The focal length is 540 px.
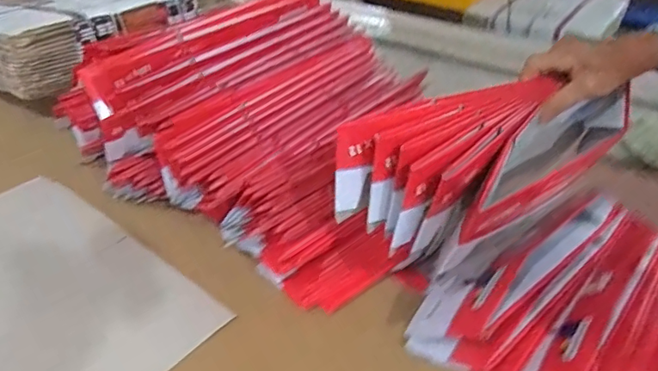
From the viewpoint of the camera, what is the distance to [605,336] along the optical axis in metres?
0.512

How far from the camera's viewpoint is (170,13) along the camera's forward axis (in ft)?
3.214

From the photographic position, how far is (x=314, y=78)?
2.450 feet

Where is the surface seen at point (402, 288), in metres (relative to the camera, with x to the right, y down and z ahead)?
(0.088, 0.124, 0.653)

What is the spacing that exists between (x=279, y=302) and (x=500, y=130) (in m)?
0.315

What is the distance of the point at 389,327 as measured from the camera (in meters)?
0.608

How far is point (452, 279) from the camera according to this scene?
0.586 metres

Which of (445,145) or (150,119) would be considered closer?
(445,145)

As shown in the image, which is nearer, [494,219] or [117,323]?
[494,219]

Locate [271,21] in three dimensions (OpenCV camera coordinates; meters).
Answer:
(-0.082, -0.234, 0.772)

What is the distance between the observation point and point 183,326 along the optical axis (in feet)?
1.962

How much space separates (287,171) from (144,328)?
24.2 cm

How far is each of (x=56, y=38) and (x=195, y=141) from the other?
38.1cm

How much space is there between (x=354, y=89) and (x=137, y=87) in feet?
0.947

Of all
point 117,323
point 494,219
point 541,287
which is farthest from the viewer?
point 117,323

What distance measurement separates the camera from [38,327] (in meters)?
0.590

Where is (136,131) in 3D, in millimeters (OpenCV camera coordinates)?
(-253, -71, 708)

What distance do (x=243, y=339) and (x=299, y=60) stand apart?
38.3 cm

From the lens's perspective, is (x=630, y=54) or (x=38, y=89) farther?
(x=38, y=89)

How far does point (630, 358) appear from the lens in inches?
20.37

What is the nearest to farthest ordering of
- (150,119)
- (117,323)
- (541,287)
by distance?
(541,287), (117,323), (150,119)

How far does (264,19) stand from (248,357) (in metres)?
0.461

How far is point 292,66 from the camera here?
0.746 meters
